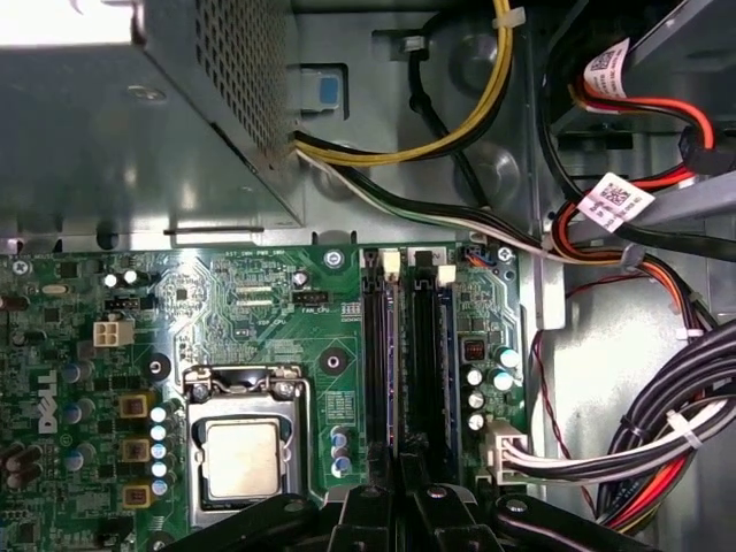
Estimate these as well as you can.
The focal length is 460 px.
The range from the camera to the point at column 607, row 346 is 21.0 cm.
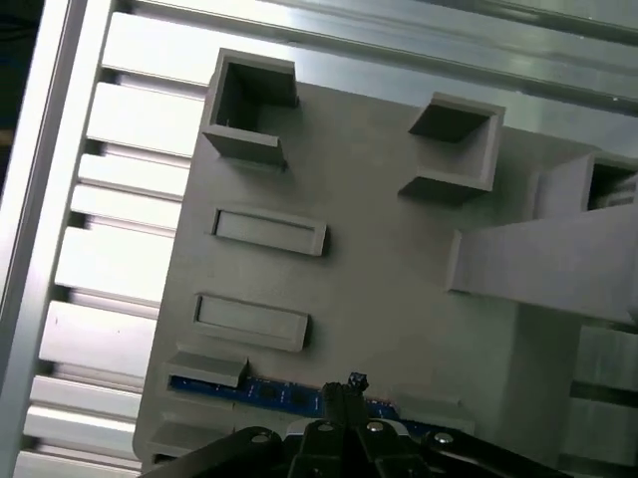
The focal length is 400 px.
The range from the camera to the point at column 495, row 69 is 21.4 cm.
